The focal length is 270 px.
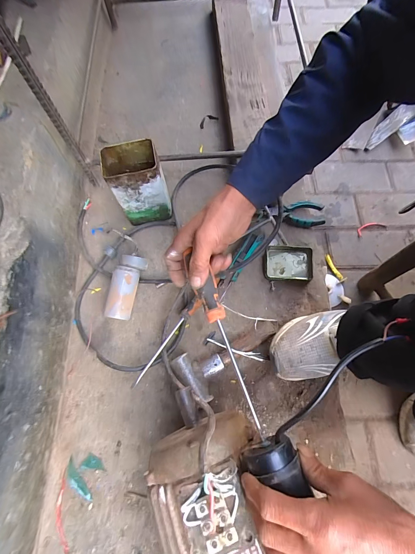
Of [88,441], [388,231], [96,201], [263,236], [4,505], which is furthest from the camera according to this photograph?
[388,231]

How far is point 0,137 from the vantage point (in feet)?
1.589

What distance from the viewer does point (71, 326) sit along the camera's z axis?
531mm

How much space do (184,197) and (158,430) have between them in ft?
1.573

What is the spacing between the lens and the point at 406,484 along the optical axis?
0.582m

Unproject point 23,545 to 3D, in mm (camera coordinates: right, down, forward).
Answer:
(-266, 386, 387)

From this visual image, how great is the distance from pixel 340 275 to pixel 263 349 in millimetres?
382

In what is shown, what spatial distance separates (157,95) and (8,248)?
624 mm

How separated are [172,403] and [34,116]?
0.589 meters

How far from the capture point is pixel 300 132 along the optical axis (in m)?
0.311

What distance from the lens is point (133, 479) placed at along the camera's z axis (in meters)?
0.447

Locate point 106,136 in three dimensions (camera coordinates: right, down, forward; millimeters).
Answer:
(-272, -379, 722)

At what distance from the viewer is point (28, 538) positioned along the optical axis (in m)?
0.397

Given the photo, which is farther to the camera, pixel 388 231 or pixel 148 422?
pixel 388 231

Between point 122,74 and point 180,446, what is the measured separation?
97.8 cm

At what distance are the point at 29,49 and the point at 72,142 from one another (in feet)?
0.796

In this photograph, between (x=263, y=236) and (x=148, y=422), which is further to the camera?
(x=263, y=236)

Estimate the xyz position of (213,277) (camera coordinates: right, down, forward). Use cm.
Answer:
(0.7, 0.0, 36.3)

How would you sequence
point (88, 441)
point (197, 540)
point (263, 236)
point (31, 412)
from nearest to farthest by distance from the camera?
point (197, 540)
point (31, 412)
point (88, 441)
point (263, 236)

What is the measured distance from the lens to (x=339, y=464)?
0.465 metres

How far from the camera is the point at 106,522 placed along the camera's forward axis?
428mm

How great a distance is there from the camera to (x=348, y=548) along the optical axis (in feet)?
0.690

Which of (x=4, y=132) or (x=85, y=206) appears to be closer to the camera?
(x=4, y=132)
